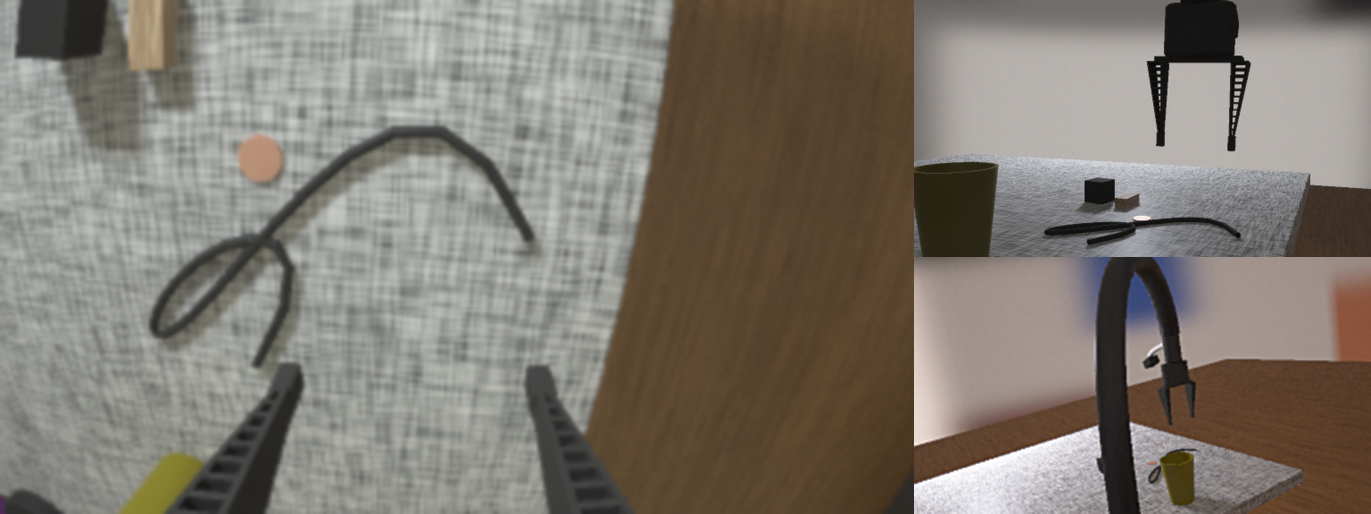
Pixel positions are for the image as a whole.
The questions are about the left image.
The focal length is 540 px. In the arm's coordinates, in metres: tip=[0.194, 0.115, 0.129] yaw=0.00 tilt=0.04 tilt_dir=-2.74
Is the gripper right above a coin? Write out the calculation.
Coin: pixel (262, 159)
Where the gripper would land: (430, 256)
Offset right in the picture ≈ -0.083 m
Offset up in the picture ≈ 0.051 m
Picture right, in the arm's axes = (cos(yaw), sin(yaw)) = (cos(0.00), sin(0.00)) = (1.000, 0.000)
Picture up, in the arm's axes = (-sin(yaw), cos(yaw)) = (0.000, 1.000)
Move = offset right * picture right + offset up * picture up = -0.083 * (1.000, 0.000) + 0.051 * (0.000, 1.000) = (-0.083, 0.051) m
Target = tip + move = (0.194, 0.115) + (-0.083, 0.051) = (0.111, 0.166) m
Distance to move = sqrt((-0.083)^2 + 0.051^2) = 0.097 m
Lined up (within 0.02 m)? 0.097 >= 0.02, so no
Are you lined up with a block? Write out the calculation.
Block: pixel (153, 22)
Where the gripper would land: (430, 256)
Offset right in the picture ≈ -0.129 m
Offset up in the picture ≈ 0.125 m
Picture right, in the arm's axes = (cos(yaw), sin(yaw)) = (cos(0.00), sin(0.00)) = (1.000, 0.000)
Picture up, in the arm's axes = (-sin(yaw), cos(yaw)) = (0.000, 1.000)
Move = offset right * picture right + offset up * picture up = -0.129 * (1.000, 0.000) + 0.125 * (0.000, 1.000) = (-0.129, 0.125) m
Target = tip + move = (0.194, 0.115) + (-0.129, 0.125) = (0.065, 0.240) m
Distance to move = sqrt((-0.129)^2 + 0.125^2) = 0.180 m
Lined up (within 0.02 m)? 0.180 >= 0.02, so no
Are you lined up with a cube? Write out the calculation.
Cube: pixel (59, 24)
Where the gripper would land: (430, 256)
Offset right in the picture ≈ -0.172 m
Offset up in the picture ≈ 0.132 m
Picture right, in the arm's axes = (cos(yaw), sin(yaw)) = (cos(0.00), sin(0.00)) = (1.000, 0.000)
Picture up, in the arm's axes = (-sin(yaw), cos(yaw)) = (0.000, 1.000)
Move = offset right * picture right + offset up * picture up = -0.172 * (1.000, 0.000) + 0.132 * (0.000, 1.000) = (-0.172, 0.132) m
Target = tip + move = (0.194, 0.115) + (-0.172, 0.132) = (0.022, 0.247) m
Distance to move = sqrt((-0.172)^2 + 0.132^2) = 0.217 m
Lined up (within 0.02 m)? 0.217 >= 0.02, so no
